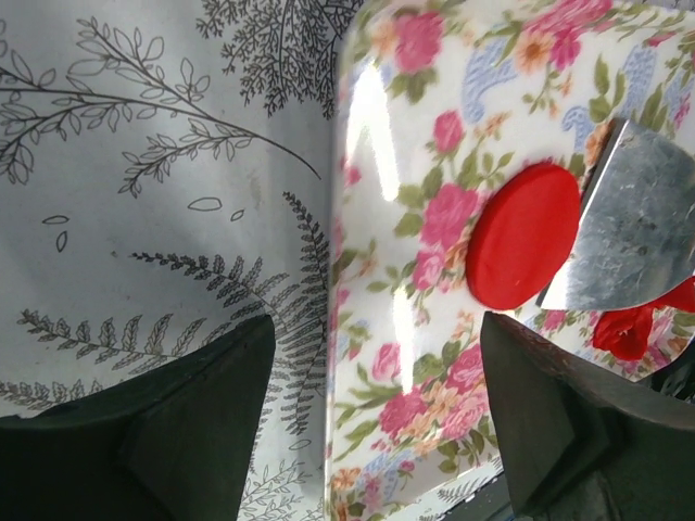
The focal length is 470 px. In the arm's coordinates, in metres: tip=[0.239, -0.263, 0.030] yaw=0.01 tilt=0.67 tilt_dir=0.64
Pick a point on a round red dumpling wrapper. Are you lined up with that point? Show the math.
Round red dumpling wrapper: pixel (521, 243)
Going straight down, the gripper lands at: (345, 296)
Gap right in the image ~ 0.078 m
Gap up in the image ~ 0.003 m
Image right, in the arm's axes = (cos(yaw), sin(yaw)) = (cos(0.01), sin(0.01)) = (1.000, 0.010)
Image up, in the arm's axes = (-sin(yaw), cos(yaw)) = (-0.010, 1.000)
Move = gap right * image right + gap up * image up = 0.078 * (1.000, 0.010) + 0.003 * (-0.010, 1.000) = (0.078, 0.004) m
Target = tip + move = (0.239, -0.263) + (0.078, 0.004) = (0.317, -0.259) m
Length of the move = sqrt(0.078**2 + 0.004**2) = 0.078 m
Lined up (within 0.02 m)? 0.078 >= 0.02, so no
